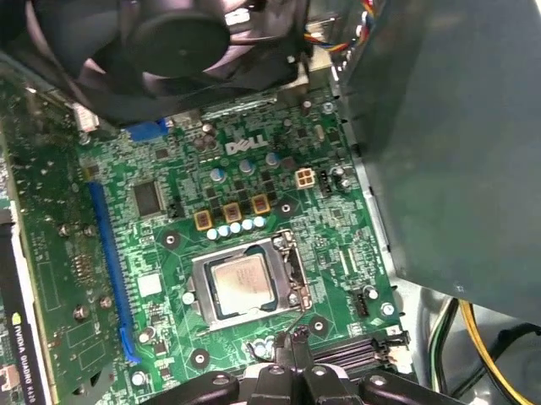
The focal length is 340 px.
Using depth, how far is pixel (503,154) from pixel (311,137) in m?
0.130 metres.

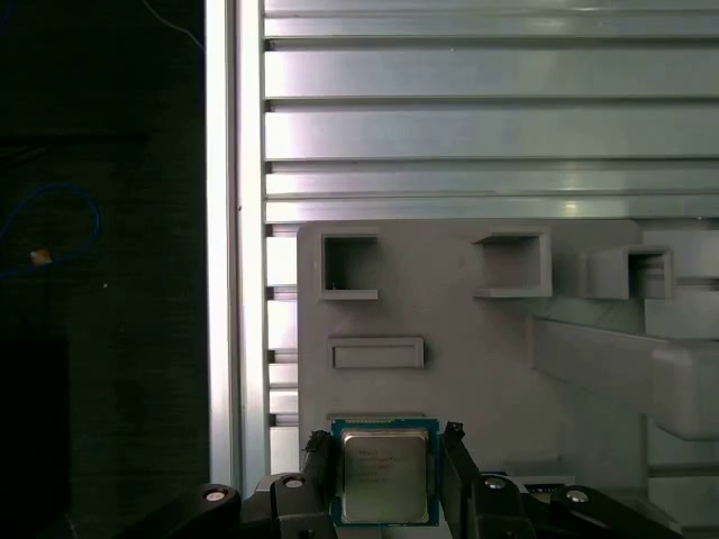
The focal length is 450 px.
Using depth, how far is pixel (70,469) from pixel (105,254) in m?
0.547 metres.

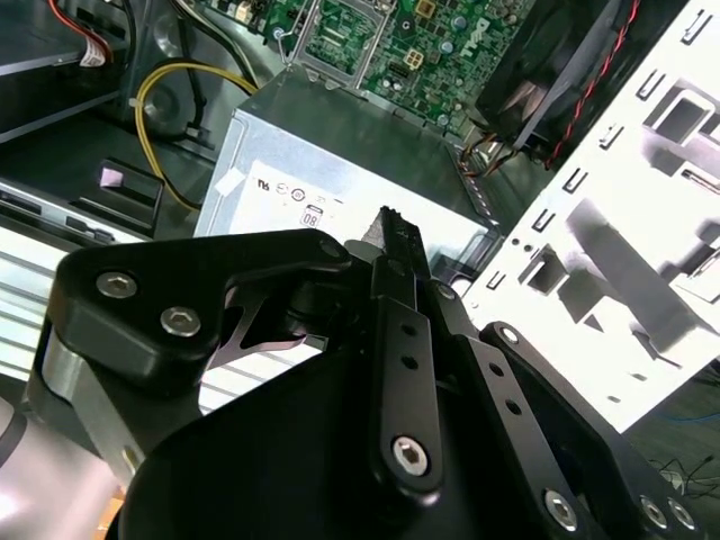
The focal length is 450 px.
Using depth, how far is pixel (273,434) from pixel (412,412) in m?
0.022 metres.

